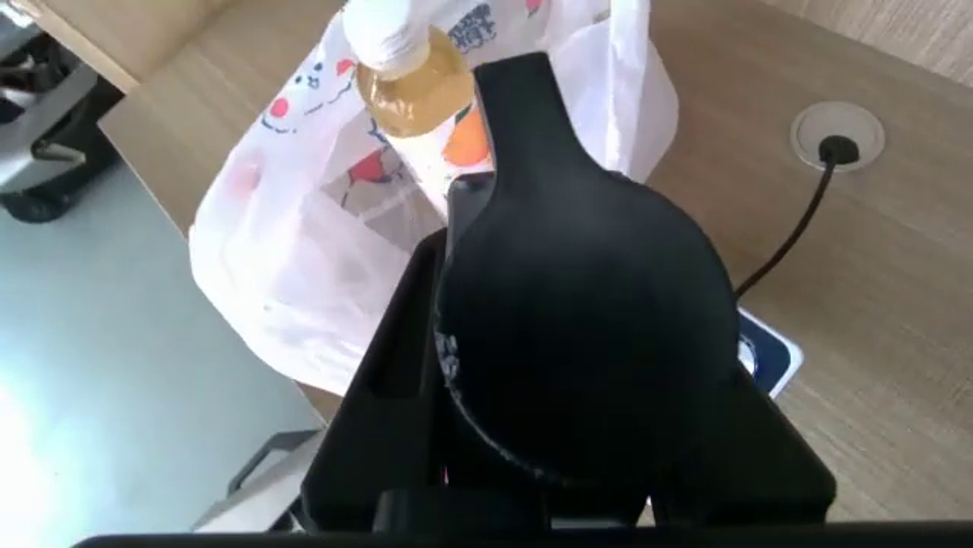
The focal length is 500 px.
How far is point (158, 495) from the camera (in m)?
1.131
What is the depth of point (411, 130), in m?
0.269
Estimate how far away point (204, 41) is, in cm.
57.9
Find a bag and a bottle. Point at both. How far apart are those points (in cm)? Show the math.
Bag: at (315, 215), depth: about 34.1 cm
Bottle: at (414, 75), depth: about 25.0 cm
Offset across the image: about 10.0 cm
Depth offset = 34.1 - 25.0 = 9.1 cm
Straight-line distance = sqrt(offset across the image^2 + depth offset^2) = sqrt(10.0^2 + 9.1^2) = 13.5 cm
